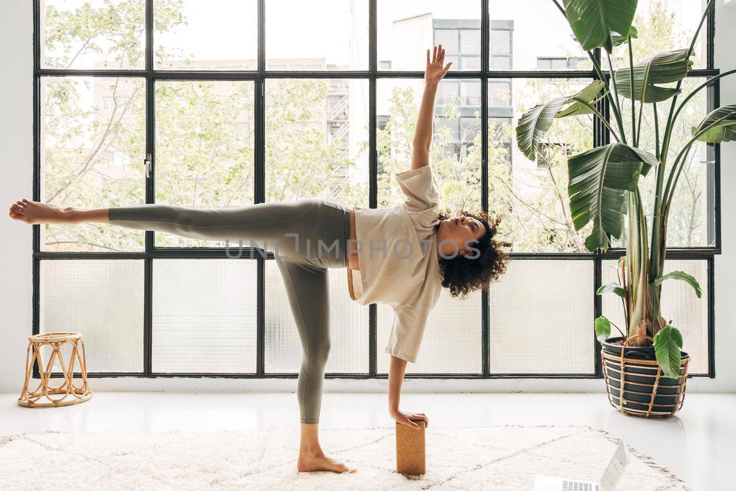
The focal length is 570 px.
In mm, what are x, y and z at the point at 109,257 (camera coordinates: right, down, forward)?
(-1629, 77, 3550)

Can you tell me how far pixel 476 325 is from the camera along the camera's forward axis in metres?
3.66

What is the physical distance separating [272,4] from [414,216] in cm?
219

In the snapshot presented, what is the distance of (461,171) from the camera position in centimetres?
366

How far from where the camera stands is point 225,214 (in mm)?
1996

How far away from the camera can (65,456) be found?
2361 millimetres

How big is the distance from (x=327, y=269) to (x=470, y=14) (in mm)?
2265

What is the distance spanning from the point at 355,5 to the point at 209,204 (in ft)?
5.19

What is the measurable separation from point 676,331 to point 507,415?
3.12ft

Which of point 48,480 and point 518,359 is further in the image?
point 518,359

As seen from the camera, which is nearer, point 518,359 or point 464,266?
point 464,266

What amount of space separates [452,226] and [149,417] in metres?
1.96

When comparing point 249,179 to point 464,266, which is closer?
point 464,266

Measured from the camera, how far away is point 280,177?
142 inches

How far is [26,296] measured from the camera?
139 inches

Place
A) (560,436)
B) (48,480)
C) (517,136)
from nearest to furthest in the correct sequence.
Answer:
(48,480) < (560,436) < (517,136)

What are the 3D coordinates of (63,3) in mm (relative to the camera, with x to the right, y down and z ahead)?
(-1946, -1544, 3586)

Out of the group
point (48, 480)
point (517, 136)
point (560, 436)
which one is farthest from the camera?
point (517, 136)

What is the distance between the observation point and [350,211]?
222cm

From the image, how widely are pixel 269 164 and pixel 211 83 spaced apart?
2.07 ft

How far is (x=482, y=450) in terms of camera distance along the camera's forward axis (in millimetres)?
2507

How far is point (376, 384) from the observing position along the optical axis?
3617 mm

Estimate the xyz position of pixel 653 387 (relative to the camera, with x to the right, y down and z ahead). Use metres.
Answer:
(1.51, 0.75, 3.06)
